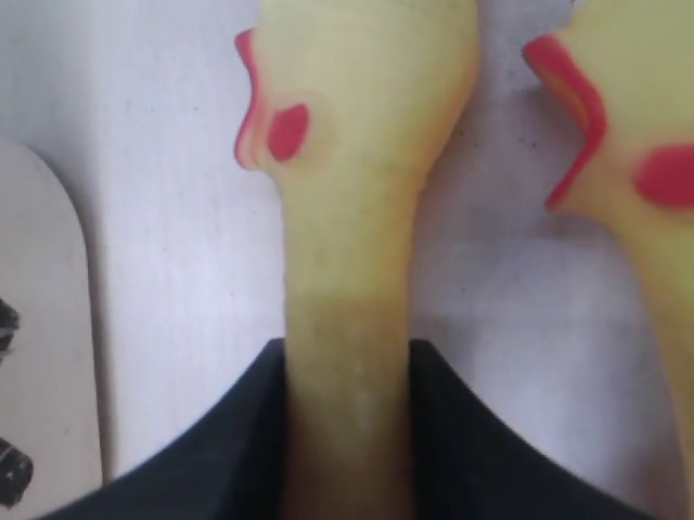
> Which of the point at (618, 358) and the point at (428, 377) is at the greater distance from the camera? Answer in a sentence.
In this photo, of the point at (618, 358) and the point at (428, 377), the more distant one is the point at (618, 358).
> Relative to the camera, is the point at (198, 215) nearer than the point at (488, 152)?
no
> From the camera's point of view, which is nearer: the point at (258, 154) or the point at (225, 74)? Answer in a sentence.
Comparing how far the point at (258, 154) and the point at (225, 74) are from the camera, the nearer is the point at (258, 154).
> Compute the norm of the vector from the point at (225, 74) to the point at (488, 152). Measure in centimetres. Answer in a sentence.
The estimated distance from the point at (488, 152) to the point at (225, 74) is 7.6cm.
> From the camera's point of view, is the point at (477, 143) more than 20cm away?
no
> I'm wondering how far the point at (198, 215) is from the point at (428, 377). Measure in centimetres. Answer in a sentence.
Going straight from the point at (428, 377) to the point at (198, 215) covers 8.8cm.
